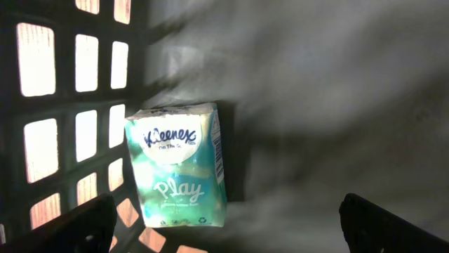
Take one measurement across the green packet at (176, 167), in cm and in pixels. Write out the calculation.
True span: about 7.3 cm
Endpoints: (170, 107), (182, 225)
Span in pixels = sqrt((182 - 170)^2 + (225 - 107)^2) = 119 px
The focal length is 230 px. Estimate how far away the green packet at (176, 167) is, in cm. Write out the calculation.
Distance from the camera = focal length * true span / span in pixels = 230 * 7.3 / 119 = 14.1 cm
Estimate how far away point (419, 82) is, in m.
0.13
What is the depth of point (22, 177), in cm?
8.6
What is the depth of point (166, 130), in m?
0.13
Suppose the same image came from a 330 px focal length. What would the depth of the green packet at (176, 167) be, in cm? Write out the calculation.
Distance from the camera = focal length * true span / span in pixels = 330 * 7.3 / 119 = 20.2 cm
